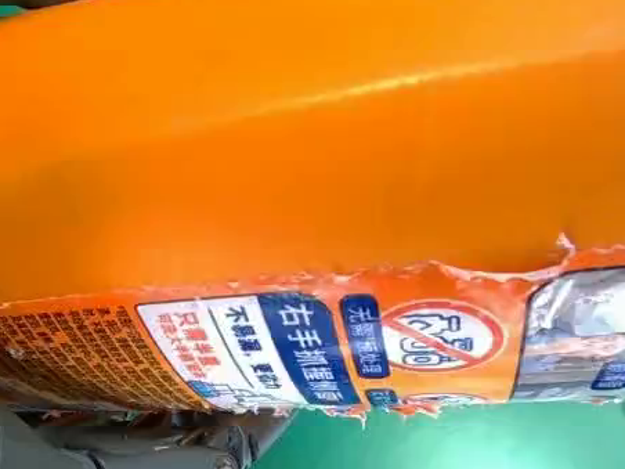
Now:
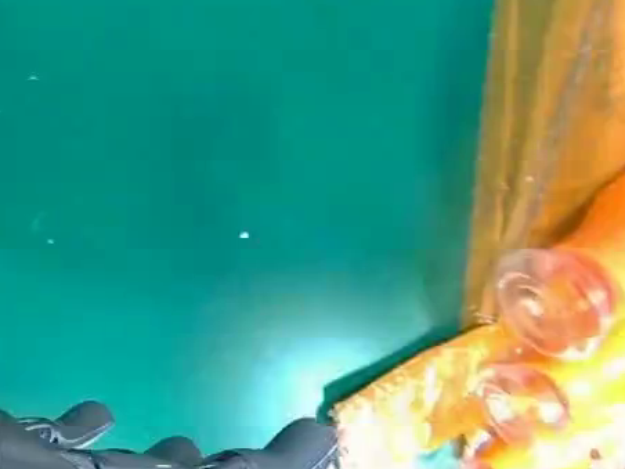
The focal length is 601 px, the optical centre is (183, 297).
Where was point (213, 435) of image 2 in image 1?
hidden
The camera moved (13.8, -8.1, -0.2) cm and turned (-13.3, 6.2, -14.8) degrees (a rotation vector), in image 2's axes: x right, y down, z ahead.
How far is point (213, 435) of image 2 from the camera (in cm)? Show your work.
Same point in image 1: hidden, so can't triangulate
Depth by eye: about 39.1 cm
